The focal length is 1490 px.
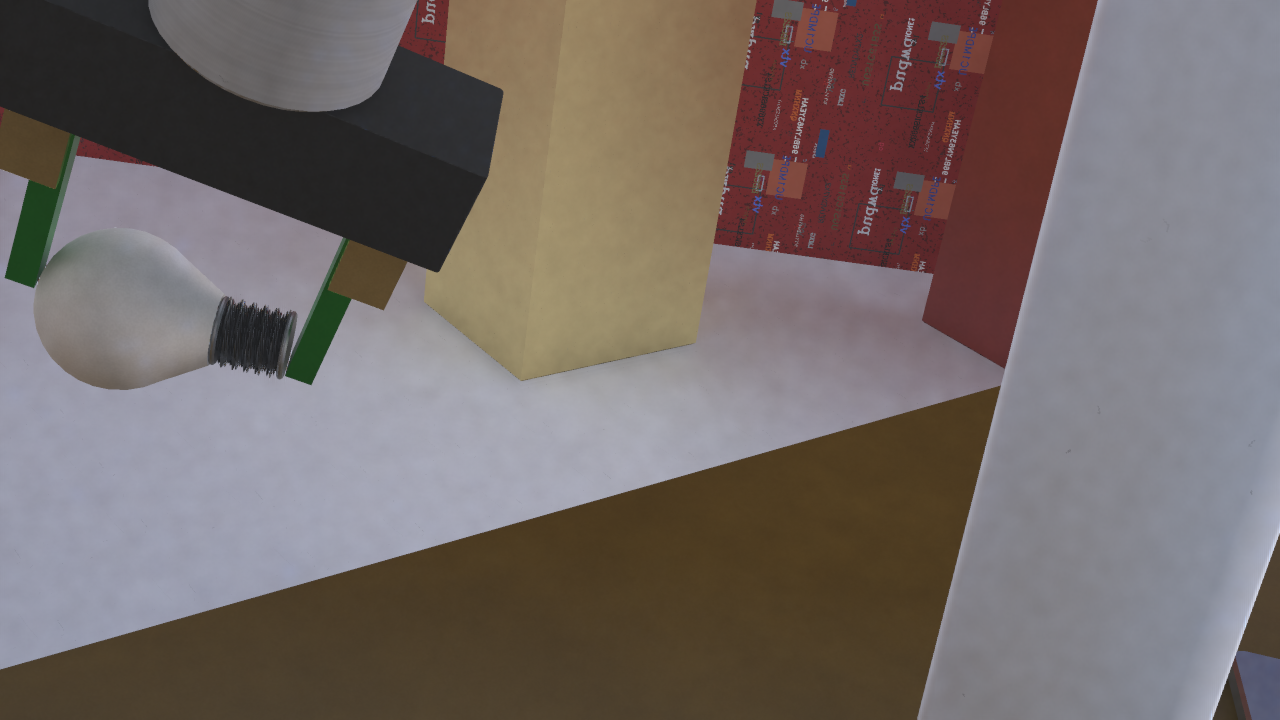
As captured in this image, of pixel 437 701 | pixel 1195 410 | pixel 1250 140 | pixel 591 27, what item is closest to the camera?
pixel 1250 140

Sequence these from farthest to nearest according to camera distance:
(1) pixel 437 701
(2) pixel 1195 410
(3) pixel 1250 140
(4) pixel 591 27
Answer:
(4) pixel 591 27
(1) pixel 437 701
(2) pixel 1195 410
(3) pixel 1250 140

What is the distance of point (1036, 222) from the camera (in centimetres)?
260.7

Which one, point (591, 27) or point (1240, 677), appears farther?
point (591, 27)

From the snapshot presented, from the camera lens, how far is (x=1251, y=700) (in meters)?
0.781

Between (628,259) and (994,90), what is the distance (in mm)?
742

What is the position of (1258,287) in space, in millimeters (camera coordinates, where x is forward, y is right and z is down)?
(294, 122, -14)

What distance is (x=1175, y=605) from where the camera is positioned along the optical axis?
32.8cm

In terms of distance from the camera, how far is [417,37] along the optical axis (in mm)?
2883

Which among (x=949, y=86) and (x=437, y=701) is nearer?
(x=437, y=701)

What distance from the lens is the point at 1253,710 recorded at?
2.539 feet

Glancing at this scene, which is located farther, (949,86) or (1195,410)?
(949,86)

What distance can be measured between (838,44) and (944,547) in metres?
2.119

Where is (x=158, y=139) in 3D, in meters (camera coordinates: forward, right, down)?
(0.443, -0.143, -0.066)

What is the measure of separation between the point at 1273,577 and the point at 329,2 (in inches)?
29.12

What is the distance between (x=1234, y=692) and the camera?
79.7cm

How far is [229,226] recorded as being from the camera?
2798mm

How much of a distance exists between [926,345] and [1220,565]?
2478 mm

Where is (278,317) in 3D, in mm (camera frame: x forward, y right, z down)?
(524, -127, -15)

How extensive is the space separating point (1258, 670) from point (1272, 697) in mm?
23

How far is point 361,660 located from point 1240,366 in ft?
1.700

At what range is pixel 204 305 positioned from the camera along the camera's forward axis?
514 mm

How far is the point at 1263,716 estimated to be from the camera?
2.528 ft
